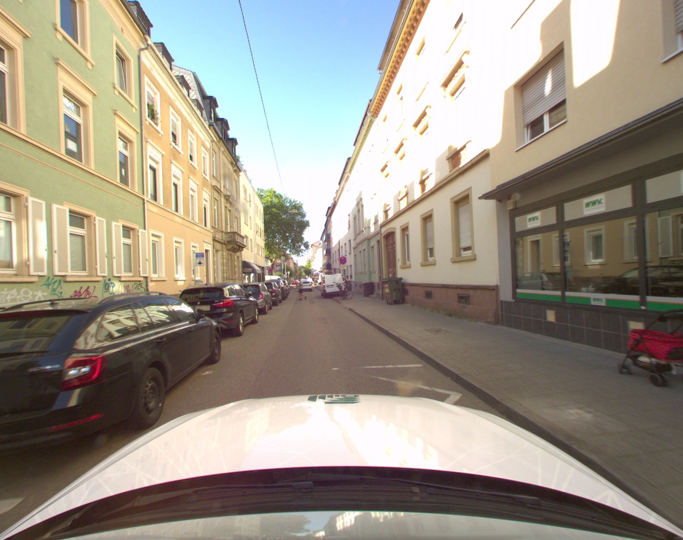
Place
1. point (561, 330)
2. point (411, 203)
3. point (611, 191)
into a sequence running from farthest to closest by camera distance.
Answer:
1. point (411, 203)
2. point (561, 330)
3. point (611, 191)

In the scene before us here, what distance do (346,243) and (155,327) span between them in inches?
1375

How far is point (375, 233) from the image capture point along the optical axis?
21.7m

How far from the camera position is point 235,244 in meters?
25.4

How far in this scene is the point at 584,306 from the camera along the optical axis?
5904 mm

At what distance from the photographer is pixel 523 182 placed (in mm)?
6734

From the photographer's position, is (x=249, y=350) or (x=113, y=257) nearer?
(x=249, y=350)

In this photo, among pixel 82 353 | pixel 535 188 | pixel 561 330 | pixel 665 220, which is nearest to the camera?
pixel 82 353

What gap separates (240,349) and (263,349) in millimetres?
594

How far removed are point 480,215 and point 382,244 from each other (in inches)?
434

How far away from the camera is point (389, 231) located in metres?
18.5

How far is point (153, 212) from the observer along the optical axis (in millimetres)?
13576

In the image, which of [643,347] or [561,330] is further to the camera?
[561,330]

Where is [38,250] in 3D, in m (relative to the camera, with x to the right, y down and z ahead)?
(-7.49, -0.48, 7.47)

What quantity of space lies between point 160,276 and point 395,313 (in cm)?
1079

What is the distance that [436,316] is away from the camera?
10411 mm

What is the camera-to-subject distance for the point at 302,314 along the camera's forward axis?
46.7 ft

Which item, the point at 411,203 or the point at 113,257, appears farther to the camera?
the point at 411,203

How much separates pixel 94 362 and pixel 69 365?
17 centimetres

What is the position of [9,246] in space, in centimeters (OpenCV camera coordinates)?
(-782, -55, 709)

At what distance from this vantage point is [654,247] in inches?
343

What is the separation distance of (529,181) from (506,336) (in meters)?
3.24

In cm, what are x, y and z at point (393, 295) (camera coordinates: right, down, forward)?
(253, 128, 1561)
